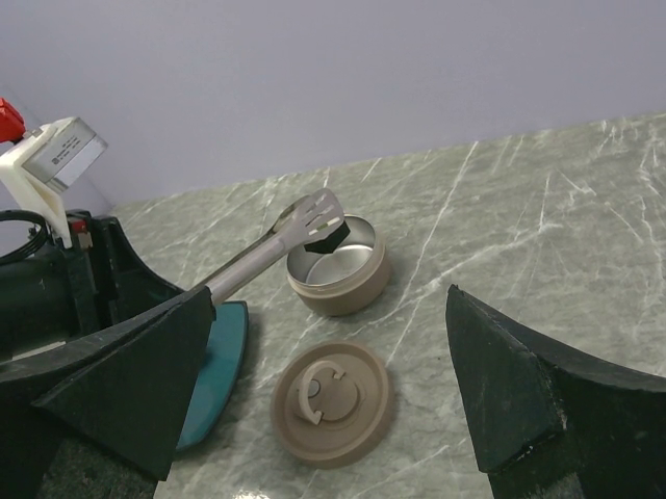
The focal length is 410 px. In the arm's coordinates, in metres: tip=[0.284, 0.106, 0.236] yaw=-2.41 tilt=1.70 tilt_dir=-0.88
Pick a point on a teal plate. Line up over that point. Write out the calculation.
Teal plate: at (225, 348)
Spot straight below the gripper: (450, 494)
Gap right in the image ≈ -0.220 m
Gap up in the image ≈ 0.162 m
Image right, in the arm's axes = (cos(yaw), sin(yaw)) = (cos(-2.41), sin(-2.41)) = (-0.744, -0.668)
Image up, in the arm's axes = (-sin(yaw), cos(yaw)) = (0.668, -0.744)
Move = gap right × image right + gap up × image up = -0.220 × (-0.744, -0.668) + 0.162 × (0.668, -0.744) = (0.272, 0.026) m
Goal = tip + move = (0.284, 0.106) + (0.272, 0.026) = (0.556, 0.132) m
Length of the move = √(0.272² + 0.026²) = 0.273 m
Lined up before moving (within 0.02 m)? 0.273 ≥ 0.02, so no
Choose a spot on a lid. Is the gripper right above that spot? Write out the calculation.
Lid: at (331, 405)
Spot straight below the gripper: (450, 494)
Gap right in the image ≈ -0.089 m
Gap up in the image ≈ 0.075 m
Image right, in the arm's axes = (cos(yaw), sin(yaw)) = (cos(-2.41), sin(-2.41)) = (-0.744, -0.668)
Image up, in the arm's axes = (-sin(yaw), cos(yaw)) = (0.668, -0.744)
Move = gap right × image right + gap up × image up = -0.089 × (-0.744, -0.668) + 0.075 × (0.668, -0.744) = (0.116, 0.004) m
Goal = tip + move = (0.284, 0.106) + (0.116, 0.004) = (0.400, 0.110) m
Length of the move = √(0.116² + 0.004²) = 0.116 m
Lined up (within 0.02 m)? 0.116 ≥ 0.02, so no
